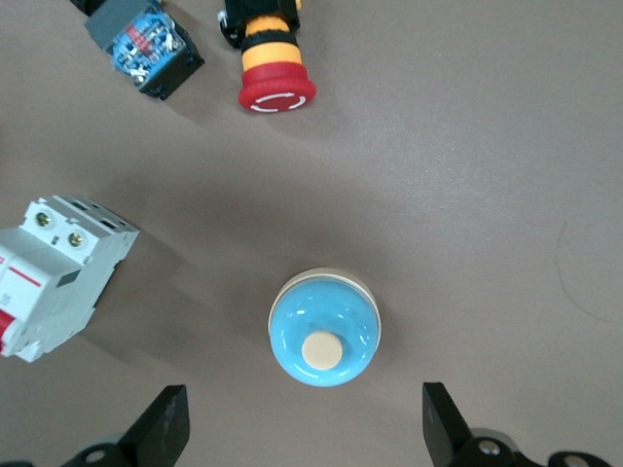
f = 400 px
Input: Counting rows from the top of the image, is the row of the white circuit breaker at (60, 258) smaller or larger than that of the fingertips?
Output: smaller
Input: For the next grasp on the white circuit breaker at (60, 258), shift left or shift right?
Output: left
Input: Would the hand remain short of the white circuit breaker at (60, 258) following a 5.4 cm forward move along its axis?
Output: no
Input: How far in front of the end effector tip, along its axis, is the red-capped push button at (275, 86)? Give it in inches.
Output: 1.3 in
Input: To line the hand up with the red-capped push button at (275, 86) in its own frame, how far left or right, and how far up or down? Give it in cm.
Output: 1.5 cm left and 12.9 cm up
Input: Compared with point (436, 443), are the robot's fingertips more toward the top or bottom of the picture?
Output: top
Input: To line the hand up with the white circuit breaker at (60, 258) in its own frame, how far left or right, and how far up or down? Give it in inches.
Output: 4.5 in left and 2.0 in up
